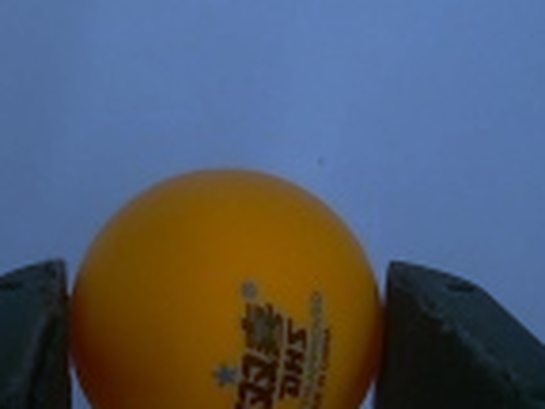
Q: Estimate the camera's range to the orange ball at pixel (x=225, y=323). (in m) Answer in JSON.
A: {"result_m": 0.077}
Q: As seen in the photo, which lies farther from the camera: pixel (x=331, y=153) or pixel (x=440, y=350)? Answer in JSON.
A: {"result": "pixel (x=331, y=153)"}
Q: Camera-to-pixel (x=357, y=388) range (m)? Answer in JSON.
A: {"result_m": 0.087}
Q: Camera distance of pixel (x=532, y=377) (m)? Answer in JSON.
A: {"result_m": 0.076}
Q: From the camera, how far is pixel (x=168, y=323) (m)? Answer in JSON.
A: {"result_m": 0.078}
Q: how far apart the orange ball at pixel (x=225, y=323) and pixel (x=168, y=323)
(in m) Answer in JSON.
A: {"result_m": 0.006}
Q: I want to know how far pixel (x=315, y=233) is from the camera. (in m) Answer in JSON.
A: {"result_m": 0.086}
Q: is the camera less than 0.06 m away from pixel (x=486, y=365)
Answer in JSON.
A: {"result": false}
